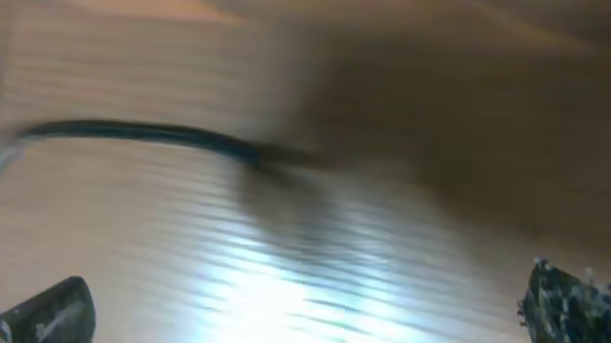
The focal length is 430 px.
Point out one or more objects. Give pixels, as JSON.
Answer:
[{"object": "black cable", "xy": [144, 136]}]

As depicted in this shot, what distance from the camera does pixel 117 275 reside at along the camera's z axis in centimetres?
14.9

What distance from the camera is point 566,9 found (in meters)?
0.109

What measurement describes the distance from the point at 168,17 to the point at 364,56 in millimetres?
63

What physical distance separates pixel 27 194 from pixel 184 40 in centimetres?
8.3

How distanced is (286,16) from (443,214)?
0.073m

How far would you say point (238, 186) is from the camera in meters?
0.135

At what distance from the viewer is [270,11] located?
12.6cm

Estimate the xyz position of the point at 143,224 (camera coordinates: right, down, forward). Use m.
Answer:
(-0.055, 0.018, 0.144)

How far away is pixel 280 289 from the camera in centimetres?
13.5

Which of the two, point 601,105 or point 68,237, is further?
point 68,237

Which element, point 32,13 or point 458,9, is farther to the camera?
point 32,13

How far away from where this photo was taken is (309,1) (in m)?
0.124

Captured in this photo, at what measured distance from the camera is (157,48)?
13.6 centimetres

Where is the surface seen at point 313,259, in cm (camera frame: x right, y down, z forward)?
(0.2, 2.7, 13.2)

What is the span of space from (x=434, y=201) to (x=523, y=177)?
24mm

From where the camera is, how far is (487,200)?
11.8 cm

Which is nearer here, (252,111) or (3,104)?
(252,111)
